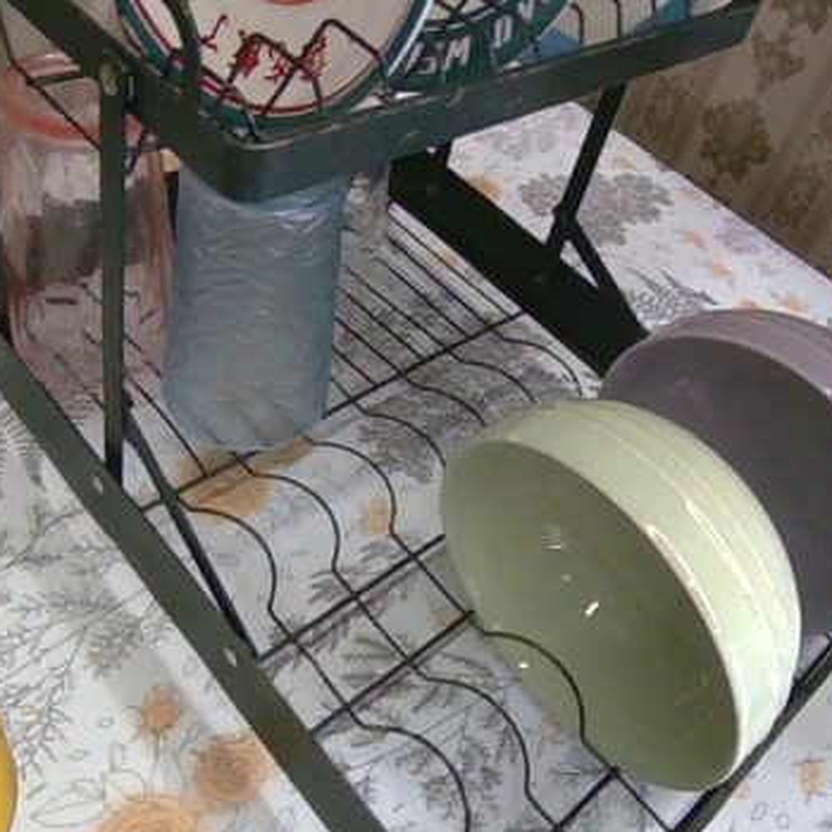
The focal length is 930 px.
If the camera image were flipped horizontally, on which side of the grey tumbler @ (258, 318) would the pinkish tumbler @ (53, 213) appear, left or right?
Options: left | right
=> right
Of the two sideways gaps around the grey tumbler @ (258, 318), is the gap to the left border the larger one?
Options: no | yes
=> no
Which thirds line would the pinkish tumbler @ (53, 213) have to cross the centre of the frame to reach: right or left?
Options: left | right
=> right
Say the cream-green bowl @ (637, 592) is blown rightward. Does it drift toward the middle or the edge of the image?
Options: the middle | the edge
=> the edge
Would shoving the lilac bowl @ (804, 449) rightward bring it closer to the middle of the picture?
Options: no | yes
=> no
